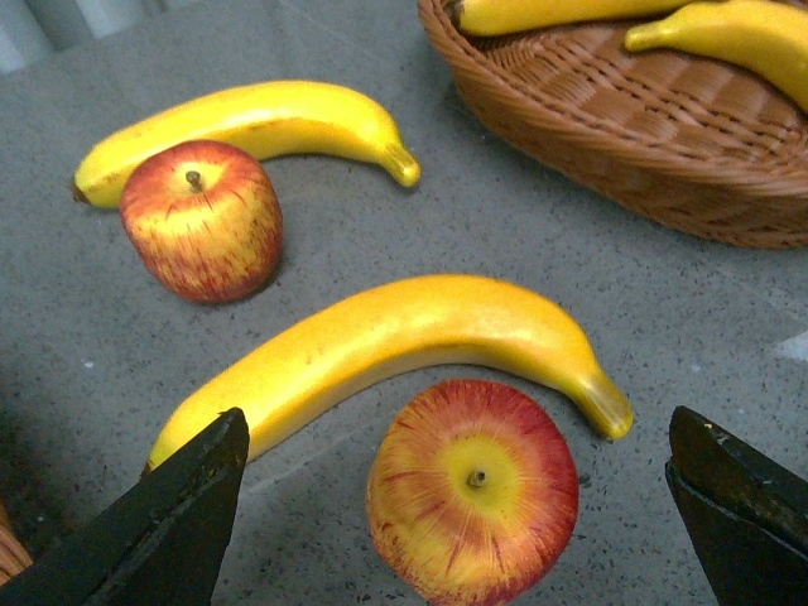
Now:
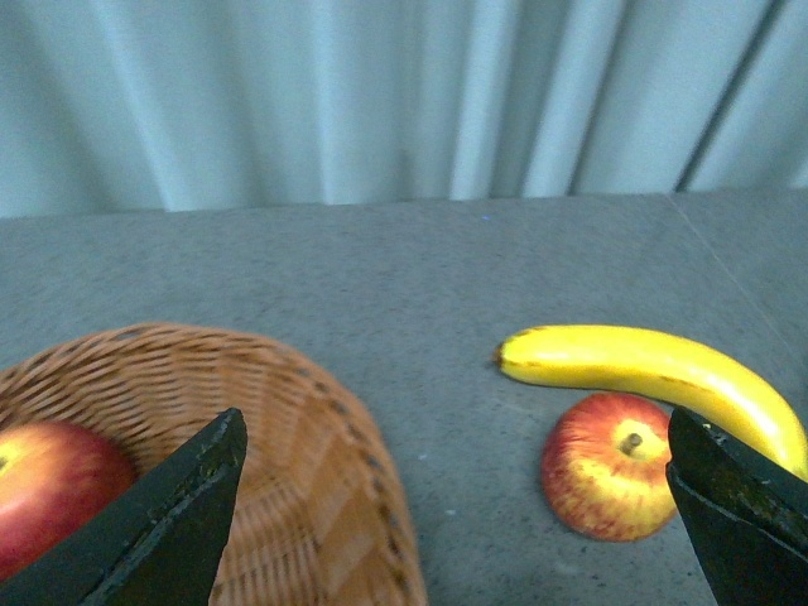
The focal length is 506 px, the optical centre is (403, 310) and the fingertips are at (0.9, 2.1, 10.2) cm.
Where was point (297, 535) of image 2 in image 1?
out of view
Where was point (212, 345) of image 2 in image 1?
out of view
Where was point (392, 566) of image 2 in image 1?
out of view
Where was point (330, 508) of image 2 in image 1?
out of view
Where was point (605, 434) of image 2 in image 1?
[156, 185]
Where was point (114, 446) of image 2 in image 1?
out of view
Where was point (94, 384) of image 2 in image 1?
out of view
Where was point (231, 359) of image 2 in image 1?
out of view
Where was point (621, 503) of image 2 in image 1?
[190, 237]
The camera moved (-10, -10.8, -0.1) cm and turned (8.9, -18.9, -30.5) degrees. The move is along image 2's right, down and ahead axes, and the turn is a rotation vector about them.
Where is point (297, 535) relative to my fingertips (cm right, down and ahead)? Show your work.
Same point in image 1: out of view, so can't triangulate
Depth ≈ 25.0 cm
Right of the camera = (x − centre x) × depth ÷ focal length = (297 − 403) × 25.0 ÷ 506 = -5.2 cm
Down from the camera = (y − centre y) × depth ÷ focal length = (535 − 310) × 25.0 ÷ 506 = 11.1 cm
Offset = (right, down, depth) − fingertips = (-5.2, 11.1, 25.0) − (0.9, 2.1, 10.2) = (-6.1, 9.0, 14.8) cm
Would closing now pinch that exact spot? no
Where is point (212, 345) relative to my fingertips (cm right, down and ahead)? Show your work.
Same point in image 1: out of view, so can't triangulate
Depth ≈ 26.2 cm
Right of the camera = (x − centre x) × depth ÷ focal length = (212 − 403) × 26.2 ÷ 506 = -9.9 cm
Down from the camera = (y − centre y) × depth ÷ focal length = (345 − 310) × 26.2 ÷ 506 = 1.8 cm
Offset = (right, down, depth) − fingertips = (-9.9, 1.8, 26.2) − (0.9, 2.1, 10.2) = (-10.8, -0.3, 16.0) cm
Would closing now pinch that exact spot? no
